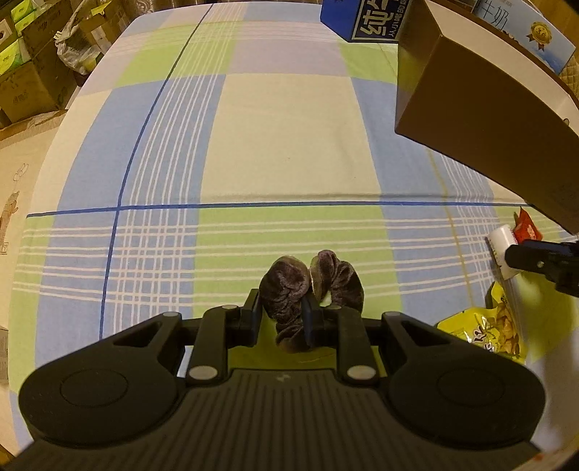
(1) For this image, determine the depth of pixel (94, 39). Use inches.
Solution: 22.2 in, roughly.
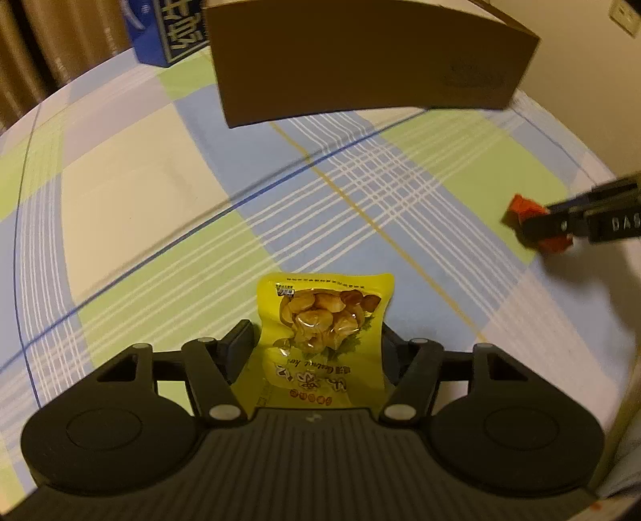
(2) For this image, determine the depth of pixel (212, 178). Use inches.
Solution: 8.7 in, roughly.
